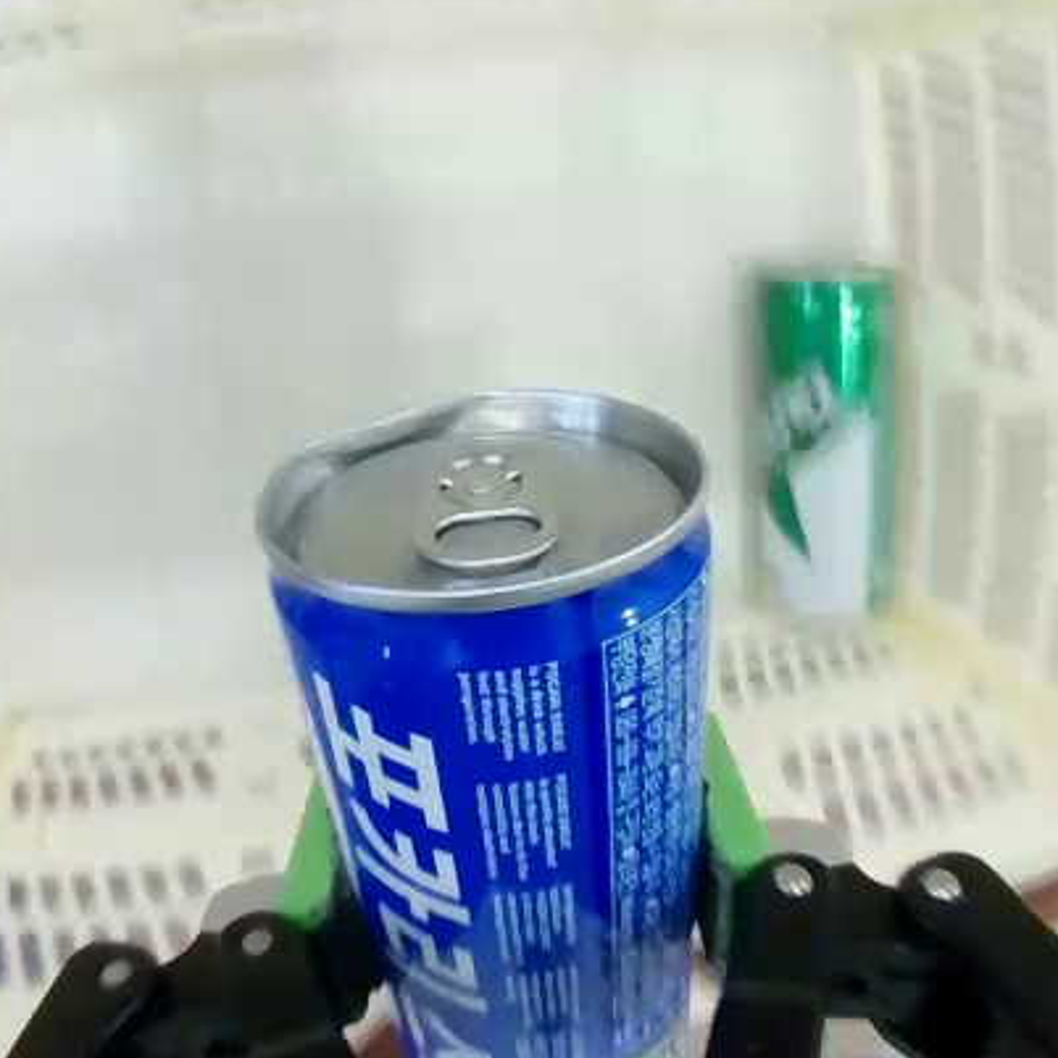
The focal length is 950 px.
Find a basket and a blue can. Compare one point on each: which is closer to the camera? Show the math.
Basket: pixel (369, 225), depth ~ 32.2 cm
Blue can: pixel (496, 751), depth ~ 9.1 cm
Comparison: 9.1 < 32.2
Answer: blue can
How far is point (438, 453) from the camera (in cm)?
11.2
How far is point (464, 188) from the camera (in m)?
0.323
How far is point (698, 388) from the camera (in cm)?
35.9
